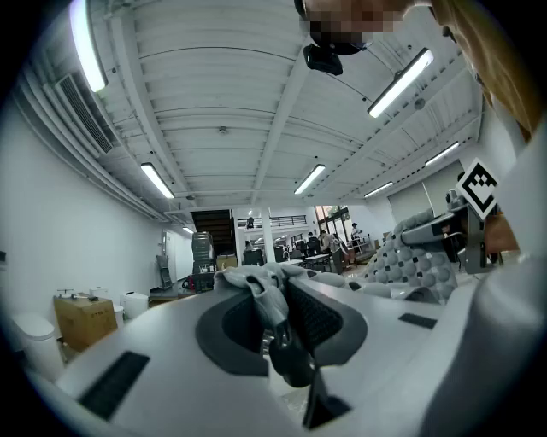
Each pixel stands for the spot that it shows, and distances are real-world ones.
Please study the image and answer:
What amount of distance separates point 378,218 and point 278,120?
209.83 inches

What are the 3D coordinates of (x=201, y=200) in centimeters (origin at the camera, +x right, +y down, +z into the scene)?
(-201.6, -45.8, 321.2)

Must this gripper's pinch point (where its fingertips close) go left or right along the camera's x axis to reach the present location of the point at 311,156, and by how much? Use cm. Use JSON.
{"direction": "right", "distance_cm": 70.5}

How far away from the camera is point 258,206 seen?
147.29 inches

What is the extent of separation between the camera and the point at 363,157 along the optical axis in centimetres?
221.4

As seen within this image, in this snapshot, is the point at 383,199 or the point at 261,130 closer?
the point at 261,130

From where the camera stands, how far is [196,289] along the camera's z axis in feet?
8.295

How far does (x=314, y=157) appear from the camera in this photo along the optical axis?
2.388m

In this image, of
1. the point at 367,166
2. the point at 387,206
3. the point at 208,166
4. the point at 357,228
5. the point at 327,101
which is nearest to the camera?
the point at 327,101

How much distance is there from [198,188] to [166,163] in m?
1.096

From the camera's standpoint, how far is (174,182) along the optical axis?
7.375ft

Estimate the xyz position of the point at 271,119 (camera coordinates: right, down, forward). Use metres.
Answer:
(-0.055, -1.328, 1.515)

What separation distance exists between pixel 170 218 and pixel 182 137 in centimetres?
277.4

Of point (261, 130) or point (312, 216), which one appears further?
point (312, 216)

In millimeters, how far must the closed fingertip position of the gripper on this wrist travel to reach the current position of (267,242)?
3502

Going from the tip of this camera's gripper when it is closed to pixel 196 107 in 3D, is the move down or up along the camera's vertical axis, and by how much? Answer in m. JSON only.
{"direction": "up", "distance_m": 1.360}

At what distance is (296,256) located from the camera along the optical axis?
4218 millimetres

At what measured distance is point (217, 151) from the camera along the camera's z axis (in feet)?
6.129

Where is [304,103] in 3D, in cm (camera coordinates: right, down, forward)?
(37.6, -145.9, 131.7)

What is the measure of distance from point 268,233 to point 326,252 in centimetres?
201.7

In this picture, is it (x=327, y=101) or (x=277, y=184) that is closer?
(x=327, y=101)

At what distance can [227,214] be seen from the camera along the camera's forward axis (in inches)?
155.63

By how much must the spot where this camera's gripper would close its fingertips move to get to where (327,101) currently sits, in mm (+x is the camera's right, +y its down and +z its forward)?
(682, -1575, 1182)

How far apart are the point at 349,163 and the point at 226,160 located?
100.38 inches

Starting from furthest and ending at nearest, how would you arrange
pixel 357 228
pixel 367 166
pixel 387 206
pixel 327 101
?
pixel 357 228, pixel 387 206, pixel 367 166, pixel 327 101

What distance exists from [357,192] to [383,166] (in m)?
1.366

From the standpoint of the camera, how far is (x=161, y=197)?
2.644m
